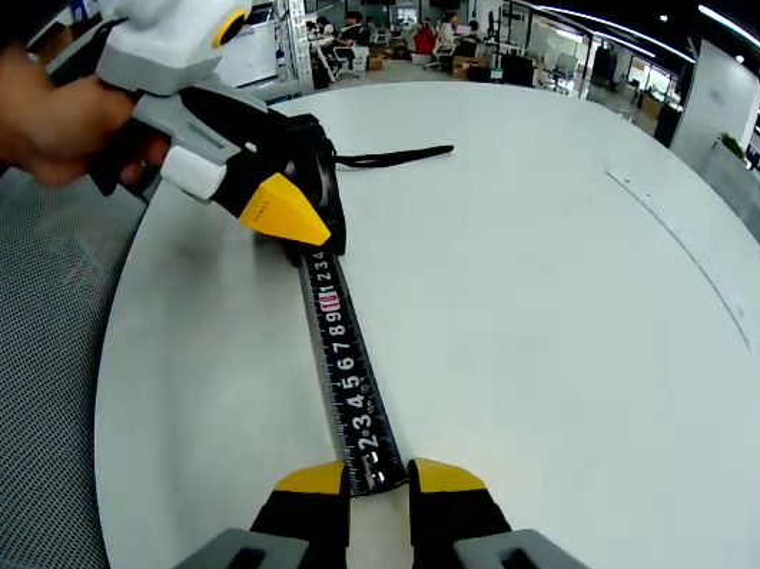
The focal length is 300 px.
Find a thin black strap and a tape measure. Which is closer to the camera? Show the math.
Thin black strap: pixel (395, 157), depth ≈ 26.3 cm
Tape measure: pixel (367, 445), depth ≈ 11.5 cm
Comparison: 11.5 < 26.3
Answer: tape measure
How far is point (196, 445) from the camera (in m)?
0.128
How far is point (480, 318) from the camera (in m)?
0.165
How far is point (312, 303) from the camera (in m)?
0.161
